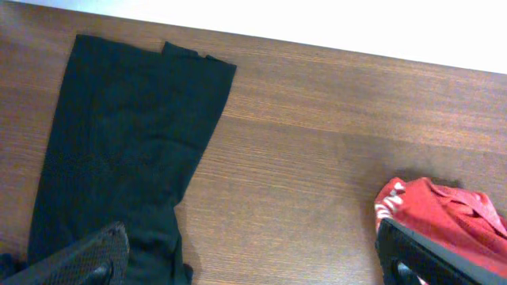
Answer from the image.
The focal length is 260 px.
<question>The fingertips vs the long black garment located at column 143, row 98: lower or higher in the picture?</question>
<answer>The fingertips are lower in the picture.</answer>
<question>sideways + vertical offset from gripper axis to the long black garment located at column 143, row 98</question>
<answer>In the end effector's frame, pointing the fingers straight at the long black garment located at column 143, row 98 calls for a shift of 17.5 cm to the left and 4.4 cm down.</answer>
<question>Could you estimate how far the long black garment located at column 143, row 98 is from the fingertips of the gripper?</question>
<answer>Distance from the claw tips to the long black garment located at column 143, row 98 is estimated at 37.2 cm.</answer>
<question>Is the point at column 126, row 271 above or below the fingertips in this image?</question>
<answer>The point at column 126, row 271 appears below the fingertips in the image.</answer>
